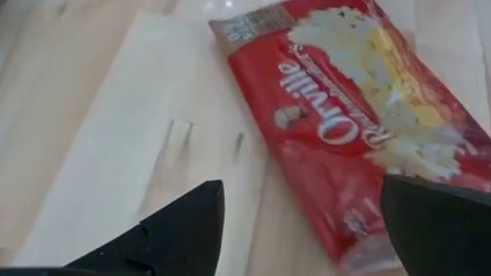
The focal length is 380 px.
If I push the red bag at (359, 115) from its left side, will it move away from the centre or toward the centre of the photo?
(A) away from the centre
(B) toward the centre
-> A
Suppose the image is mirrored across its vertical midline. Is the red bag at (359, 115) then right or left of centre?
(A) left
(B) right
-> A
